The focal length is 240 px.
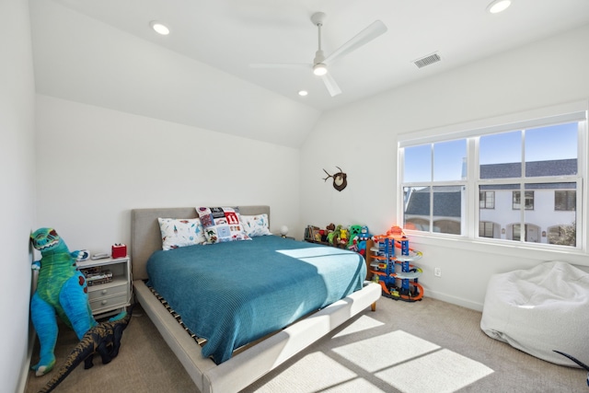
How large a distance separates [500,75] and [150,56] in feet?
12.1

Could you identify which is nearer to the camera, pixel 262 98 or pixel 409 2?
pixel 409 2

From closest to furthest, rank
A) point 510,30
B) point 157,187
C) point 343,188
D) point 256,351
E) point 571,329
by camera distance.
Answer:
point 256,351 < point 571,329 < point 510,30 < point 157,187 < point 343,188

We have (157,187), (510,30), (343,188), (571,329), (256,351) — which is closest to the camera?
(256,351)

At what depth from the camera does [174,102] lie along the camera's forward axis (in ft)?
10.0

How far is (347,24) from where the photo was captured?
6.97ft

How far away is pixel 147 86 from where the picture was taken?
9.06ft

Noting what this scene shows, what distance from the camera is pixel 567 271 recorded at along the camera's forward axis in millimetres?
2207

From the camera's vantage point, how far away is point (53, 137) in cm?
245

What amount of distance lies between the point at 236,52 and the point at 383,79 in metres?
1.86

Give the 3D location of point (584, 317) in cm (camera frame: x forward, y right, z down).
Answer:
(179, 215, 89)

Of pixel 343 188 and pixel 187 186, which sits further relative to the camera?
pixel 343 188

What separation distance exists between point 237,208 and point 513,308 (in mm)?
3379

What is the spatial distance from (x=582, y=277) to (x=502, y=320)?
782 mm

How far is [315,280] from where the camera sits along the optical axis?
2014mm

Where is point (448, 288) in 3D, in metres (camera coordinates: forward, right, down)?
(2.96, 1.88, 1.12)

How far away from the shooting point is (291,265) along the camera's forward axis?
217 centimetres

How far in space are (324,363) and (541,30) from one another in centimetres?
351

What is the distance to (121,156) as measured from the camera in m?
2.85

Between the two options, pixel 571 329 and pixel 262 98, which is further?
pixel 262 98

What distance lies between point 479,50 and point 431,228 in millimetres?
2072

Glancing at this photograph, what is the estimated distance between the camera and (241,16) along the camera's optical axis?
6.65 feet

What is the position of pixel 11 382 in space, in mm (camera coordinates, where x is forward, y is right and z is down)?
(1288, -1508, 990)
